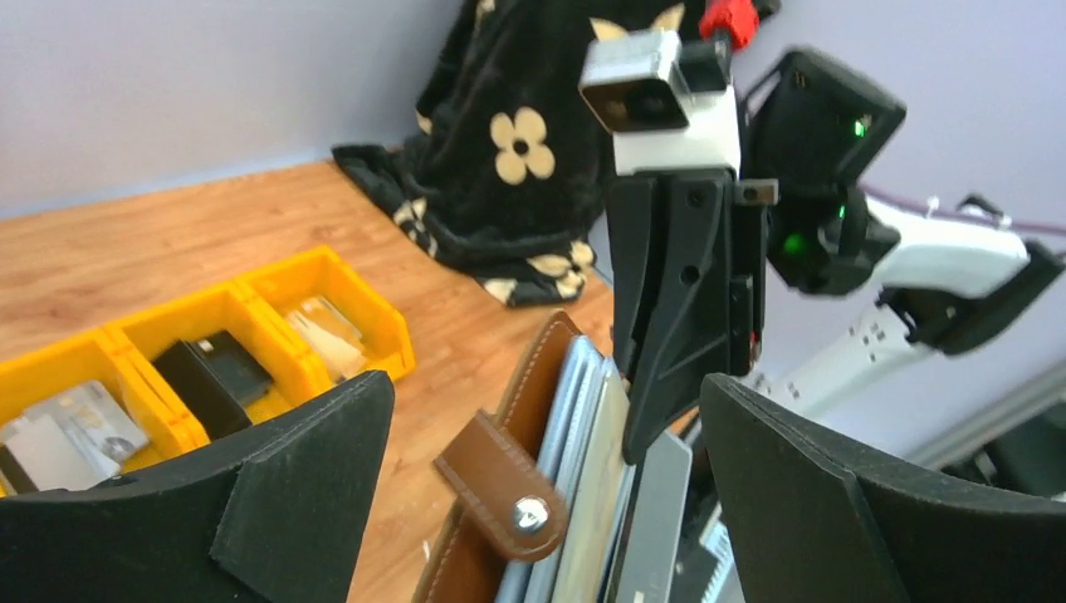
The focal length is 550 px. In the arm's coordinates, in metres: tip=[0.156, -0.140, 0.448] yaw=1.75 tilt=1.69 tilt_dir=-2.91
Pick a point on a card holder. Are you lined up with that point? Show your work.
Card holder: at (522, 496)
Going straight down, the gripper lands at: (511, 422)
Offset right in the picture ≈ 0.002 m
Offset up in the picture ≈ -0.027 m
Picture right, in the arm's axes = (cos(yaw), sin(yaw)) = (cos(1.75), sin(1.75)) = (-0.178, 0.984)
Picture up, in the arm's axes = (-sin(yaw), cos(yaw)) = (-0.984, -0.178)
Move = offset right * picture right + offset up * picture up = 0.002 * (-0.178, 0.984) + (-0.027) * (-0.984, -0.178) = (0.026, 0.007) m
Target = tip + move = (0.156, -0.140) + (0.026, 0.007) = (0.182, -0.133) m
Distance to move = sqrt(0.026^2 + 0.007^2) = 0.027 m
Lined up (within 0.02 m)? 0.027 >= 0.02, so no
